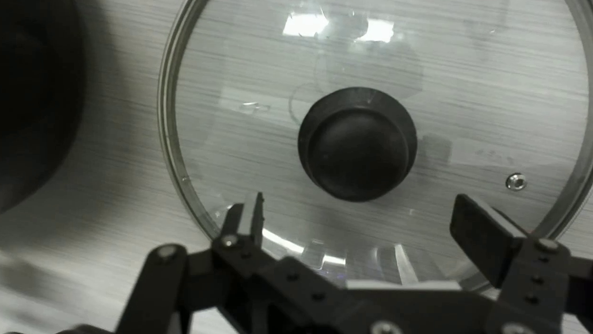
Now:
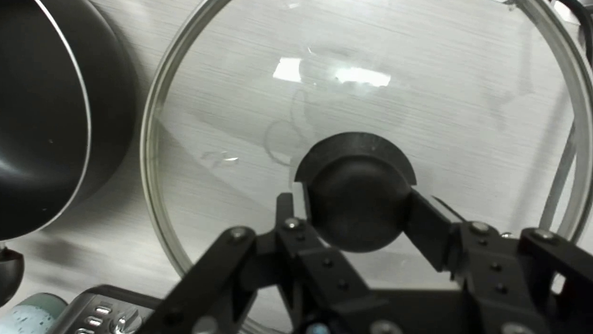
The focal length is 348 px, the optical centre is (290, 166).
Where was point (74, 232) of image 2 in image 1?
[38, 252]
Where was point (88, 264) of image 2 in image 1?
[61, 295]
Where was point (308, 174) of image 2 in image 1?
moved
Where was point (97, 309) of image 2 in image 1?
out of view
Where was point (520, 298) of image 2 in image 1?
on the gripper
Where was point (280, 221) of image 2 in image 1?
on the gripper
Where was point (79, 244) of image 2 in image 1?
[46, 267]
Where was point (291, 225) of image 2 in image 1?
on the gripper
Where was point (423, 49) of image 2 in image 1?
out of view
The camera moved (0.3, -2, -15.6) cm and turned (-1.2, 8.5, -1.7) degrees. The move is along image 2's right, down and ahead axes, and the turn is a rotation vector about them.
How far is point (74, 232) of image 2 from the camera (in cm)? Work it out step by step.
Match in image 1: (38, 252)
Lens distortion: small
Corrected for the turn = (38, 252) rotated by (1.2, -8.5, 1.7) degrees = (-52, 246)
Parallax in x = -52 − 74 = -126 px
Pixels from centre = -52 − 290 = -342 px
Depth = (focal length × move right − pixels from centre × move ahead) / parallax = (348 × 0.3 − (-342) × (-15.6)) / (-126) = (104.4 − 5335.2) / (-126) = -5230.8 / (-126) = 41.5 cm
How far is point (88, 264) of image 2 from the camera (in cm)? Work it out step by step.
Match in image 1: (61, 295)
Lens distortion: small
Corrected for the turn = (61, 295) rotated by (1.2, -8.5, 1.7) degrees = (-24, 293)
Parallax in x = -24 − 88 = -112 px
Pixels from centre = -24 − 290 = -314 px
Depth = (focal length × move right − pixels from centre × move ahead) / parallax = (348 × 0.3 − (-314) × (-15.6)) / (-112) = (104.4 − 4898.4) / (-112) = -4794 / (-112) = 42.8 cm
